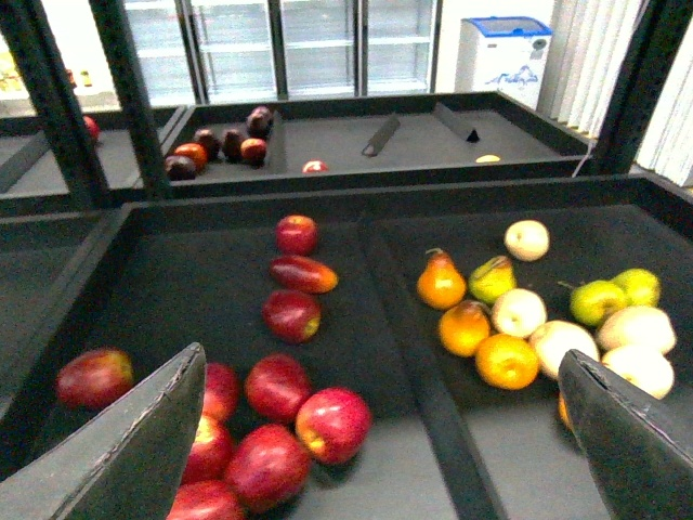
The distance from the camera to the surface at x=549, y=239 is 91 cm.
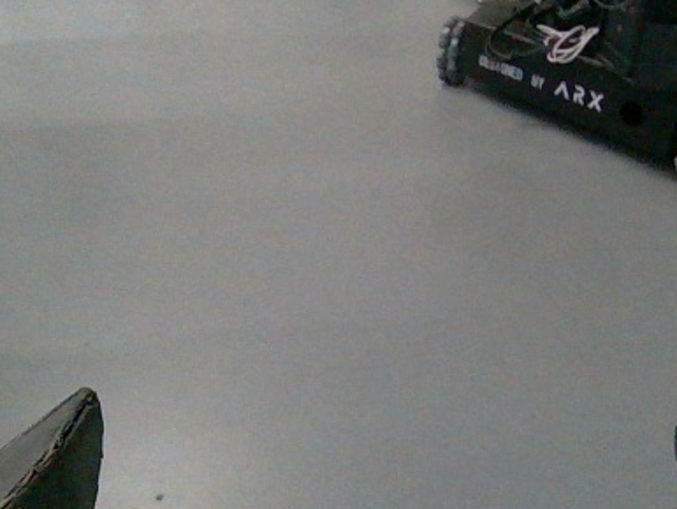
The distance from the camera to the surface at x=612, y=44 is 124 cm.
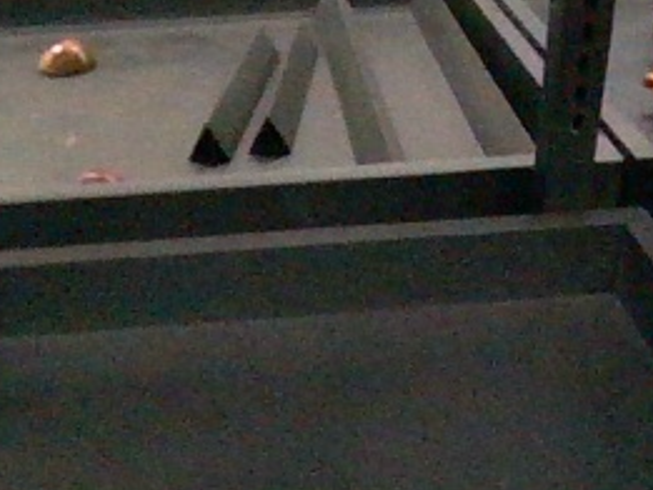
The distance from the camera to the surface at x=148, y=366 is 81 cm.
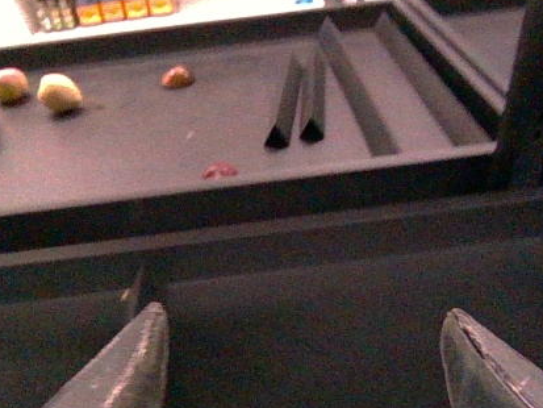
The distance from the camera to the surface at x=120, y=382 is 7 cm.
